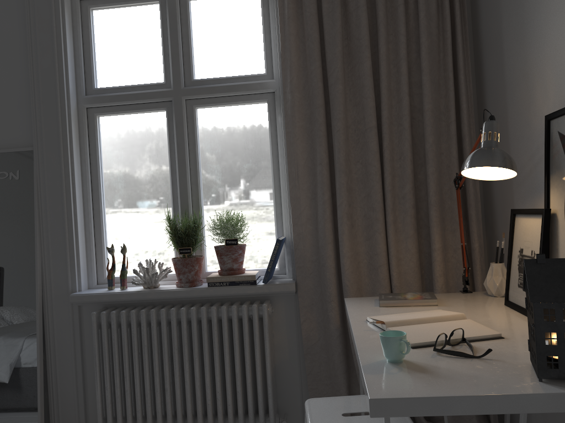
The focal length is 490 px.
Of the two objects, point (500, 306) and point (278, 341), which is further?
point (278, 341)

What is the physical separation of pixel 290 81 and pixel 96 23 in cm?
112

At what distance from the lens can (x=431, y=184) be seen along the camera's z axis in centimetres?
210

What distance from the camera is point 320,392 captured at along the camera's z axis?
2.25 metres

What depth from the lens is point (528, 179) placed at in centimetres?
176

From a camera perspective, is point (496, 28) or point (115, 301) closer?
point (496, 28)

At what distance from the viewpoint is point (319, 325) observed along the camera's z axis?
2.24 meters

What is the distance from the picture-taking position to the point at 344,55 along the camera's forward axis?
223 cm

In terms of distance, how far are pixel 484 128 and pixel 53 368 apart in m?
2.22

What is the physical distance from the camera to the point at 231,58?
248 cm

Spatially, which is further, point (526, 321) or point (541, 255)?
point (526, 321)

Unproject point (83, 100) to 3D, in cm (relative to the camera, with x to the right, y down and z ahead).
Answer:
(-101, -56, 249)

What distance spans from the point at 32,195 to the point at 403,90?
184cm

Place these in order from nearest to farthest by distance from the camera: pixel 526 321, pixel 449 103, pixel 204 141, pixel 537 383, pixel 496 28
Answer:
pixel 537 383, pixel 526 321, pixel 496 28, pixel 449 103, pixel 204 141

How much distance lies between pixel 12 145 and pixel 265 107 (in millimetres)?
1279

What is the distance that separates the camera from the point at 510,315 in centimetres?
154

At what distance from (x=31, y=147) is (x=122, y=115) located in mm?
461

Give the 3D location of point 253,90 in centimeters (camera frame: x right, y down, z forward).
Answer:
(-14, -59, 242)

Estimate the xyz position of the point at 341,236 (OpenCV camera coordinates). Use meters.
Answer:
(0.26, 0.11, 2.14)

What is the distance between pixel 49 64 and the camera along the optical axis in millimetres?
2412

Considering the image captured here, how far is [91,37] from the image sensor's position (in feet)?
8.28

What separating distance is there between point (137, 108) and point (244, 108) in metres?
0.55

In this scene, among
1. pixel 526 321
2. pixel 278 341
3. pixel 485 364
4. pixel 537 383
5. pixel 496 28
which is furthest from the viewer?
pixel 278 341
